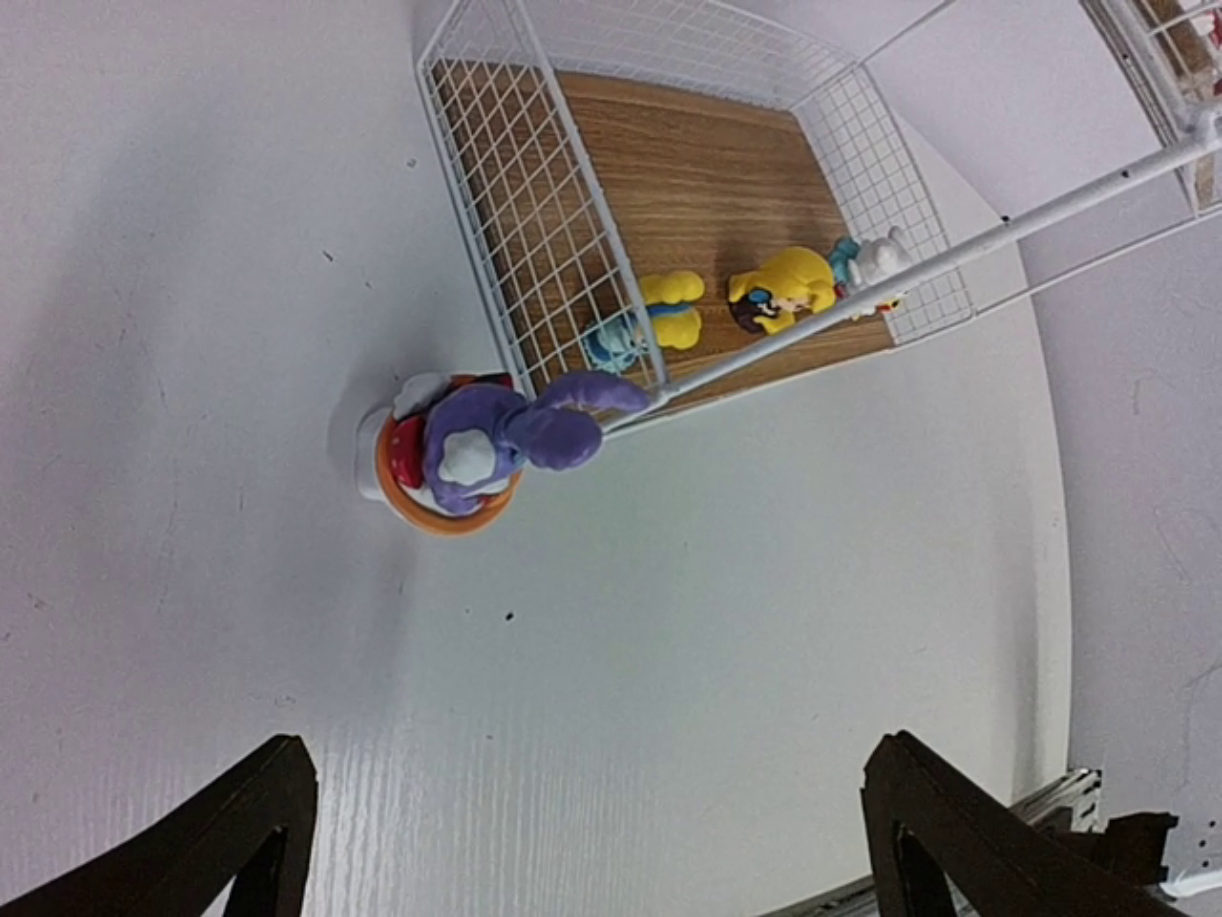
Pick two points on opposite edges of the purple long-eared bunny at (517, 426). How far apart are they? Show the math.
True size ≈ 6.0 cm
Edges: (423, 468), (625, 380)
Apparent size = √((625 − 423)² + (468 − 380)²) = 220 px
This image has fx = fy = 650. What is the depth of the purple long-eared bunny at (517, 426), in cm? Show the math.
Distance = focal length × true size / apparent size = 650 × 6.0 / 220 = 17.7 cm
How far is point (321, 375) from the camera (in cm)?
22.1
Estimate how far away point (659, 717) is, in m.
0.27
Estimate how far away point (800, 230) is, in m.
0.39
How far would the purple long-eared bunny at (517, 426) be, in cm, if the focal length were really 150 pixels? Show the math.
Distance = focal length × true size / apparent size = 150 × 6.0 / 220 = 4.1 cm
